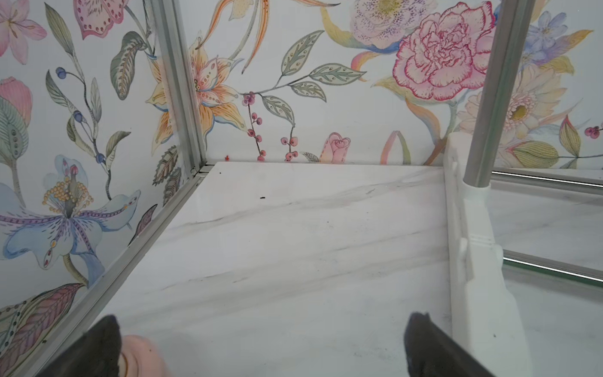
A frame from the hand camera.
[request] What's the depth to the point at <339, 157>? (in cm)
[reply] 54.3 centimeters
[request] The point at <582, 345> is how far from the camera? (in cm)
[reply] 24.5 centimeters
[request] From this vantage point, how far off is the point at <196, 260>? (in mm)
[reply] 312 millimeters
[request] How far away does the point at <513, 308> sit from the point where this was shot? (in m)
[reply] 0.215 meters
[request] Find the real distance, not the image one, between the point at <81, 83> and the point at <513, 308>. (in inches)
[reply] 17.9 inches
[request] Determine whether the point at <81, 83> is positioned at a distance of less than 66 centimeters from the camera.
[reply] yep
